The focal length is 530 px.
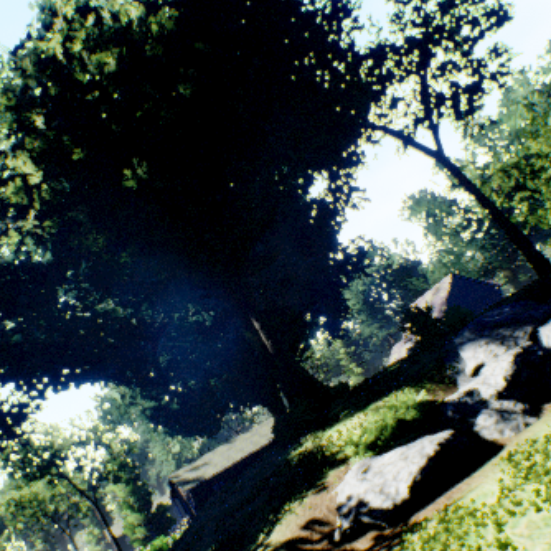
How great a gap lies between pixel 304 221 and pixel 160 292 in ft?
52.6

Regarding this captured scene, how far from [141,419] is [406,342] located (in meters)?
46.6

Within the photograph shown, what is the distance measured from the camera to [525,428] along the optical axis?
1421 cm

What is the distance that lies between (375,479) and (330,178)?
28594mm

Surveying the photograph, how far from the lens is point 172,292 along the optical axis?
27.9m

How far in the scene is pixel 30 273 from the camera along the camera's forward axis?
28.4 m

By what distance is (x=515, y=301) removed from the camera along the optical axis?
2159 cm

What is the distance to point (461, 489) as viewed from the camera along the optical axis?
11991 mm

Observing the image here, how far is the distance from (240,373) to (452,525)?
116ft

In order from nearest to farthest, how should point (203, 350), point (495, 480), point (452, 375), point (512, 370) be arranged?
point (495, 480) < point (512, 370) < point (452, 375) < point (203, 350)

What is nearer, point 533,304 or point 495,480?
point 495,480

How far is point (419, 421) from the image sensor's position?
1536 centimetres

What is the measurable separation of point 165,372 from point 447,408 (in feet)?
99.9

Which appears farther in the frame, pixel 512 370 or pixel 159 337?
pixel 159 337

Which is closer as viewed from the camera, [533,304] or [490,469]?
[490,469]

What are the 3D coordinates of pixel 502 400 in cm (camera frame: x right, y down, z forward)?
(649, 363, 1552)

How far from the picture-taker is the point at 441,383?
58.7 ft

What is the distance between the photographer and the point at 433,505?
39.2 ft

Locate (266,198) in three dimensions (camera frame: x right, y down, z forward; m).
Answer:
(-0.62, -4.41, 31.12)

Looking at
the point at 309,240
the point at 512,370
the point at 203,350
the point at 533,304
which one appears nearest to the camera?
the point at 512,370

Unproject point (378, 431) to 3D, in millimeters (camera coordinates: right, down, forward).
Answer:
(2901, 4477, 15077)

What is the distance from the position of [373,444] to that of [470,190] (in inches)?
680

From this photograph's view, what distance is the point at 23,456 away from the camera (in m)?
58.9
